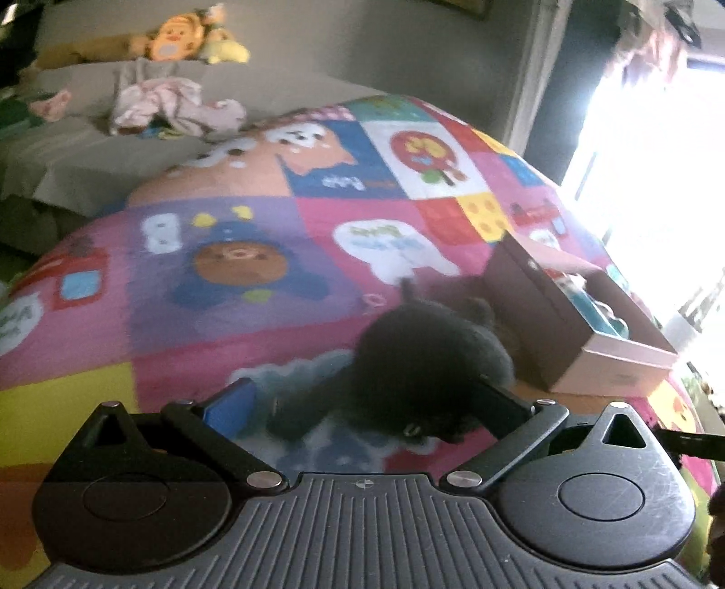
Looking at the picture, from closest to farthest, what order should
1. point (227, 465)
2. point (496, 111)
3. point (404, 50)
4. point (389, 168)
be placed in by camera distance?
point (227, 465) < point (389, 168) < point (496, 111) < point (404, 50)

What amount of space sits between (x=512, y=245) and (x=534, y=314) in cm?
9.5

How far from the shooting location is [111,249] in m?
0.24

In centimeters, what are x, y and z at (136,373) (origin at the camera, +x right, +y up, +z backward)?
(-13.1, -4.3, -16.2)

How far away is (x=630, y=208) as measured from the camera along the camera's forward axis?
2.20 m

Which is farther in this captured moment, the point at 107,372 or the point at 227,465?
the point at 107,372

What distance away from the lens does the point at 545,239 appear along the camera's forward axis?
57.9cm

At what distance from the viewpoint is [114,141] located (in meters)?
0.75

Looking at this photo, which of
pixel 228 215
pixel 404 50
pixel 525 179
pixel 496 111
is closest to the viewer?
pixel 228 215

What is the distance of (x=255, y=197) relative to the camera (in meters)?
0.35

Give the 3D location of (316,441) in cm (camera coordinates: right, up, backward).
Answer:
(-2.4, -7.4, -16.5)

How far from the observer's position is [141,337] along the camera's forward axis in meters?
0.18

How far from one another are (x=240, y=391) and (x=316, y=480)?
67 mm

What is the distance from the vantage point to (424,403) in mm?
144

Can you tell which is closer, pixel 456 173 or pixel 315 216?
pixel 315 216

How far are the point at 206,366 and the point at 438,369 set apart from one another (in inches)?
5.09

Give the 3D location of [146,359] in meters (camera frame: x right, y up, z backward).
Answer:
(-0.129, -0.036, -0.172)

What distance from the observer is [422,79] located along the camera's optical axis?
1.22m

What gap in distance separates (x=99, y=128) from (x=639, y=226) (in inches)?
139.33

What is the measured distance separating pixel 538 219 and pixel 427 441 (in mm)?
564

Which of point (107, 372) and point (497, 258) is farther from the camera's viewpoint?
point (497, 258)

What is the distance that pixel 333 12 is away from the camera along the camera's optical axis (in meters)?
1.05

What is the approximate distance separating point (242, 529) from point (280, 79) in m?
1.37
